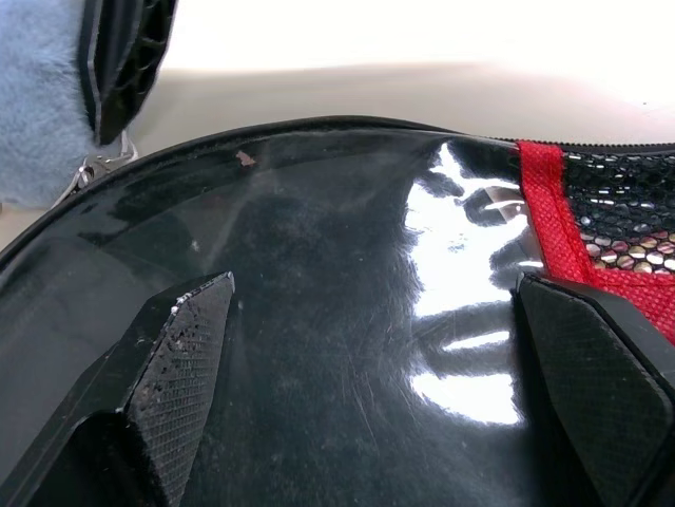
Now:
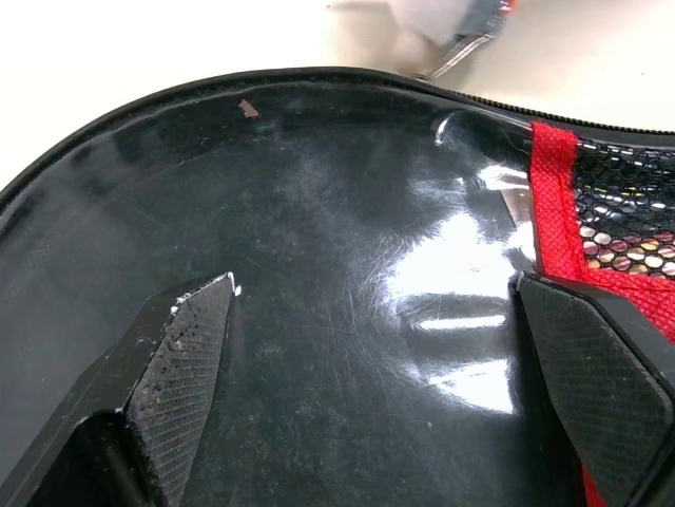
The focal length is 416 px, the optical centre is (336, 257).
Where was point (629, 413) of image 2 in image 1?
on the gripper
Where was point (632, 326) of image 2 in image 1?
on the gripper
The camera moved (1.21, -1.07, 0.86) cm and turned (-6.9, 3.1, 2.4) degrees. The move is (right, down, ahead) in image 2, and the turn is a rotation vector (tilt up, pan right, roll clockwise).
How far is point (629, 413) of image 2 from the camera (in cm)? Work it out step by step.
Match in image 1: it moves with the camera, so can't triangulate
Estimated depth ~ 6.3 cm
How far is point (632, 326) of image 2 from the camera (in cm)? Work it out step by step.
Match in image 1: it moves with the camera, so can't triangulate
Estimated depth ~ 6.6 cm
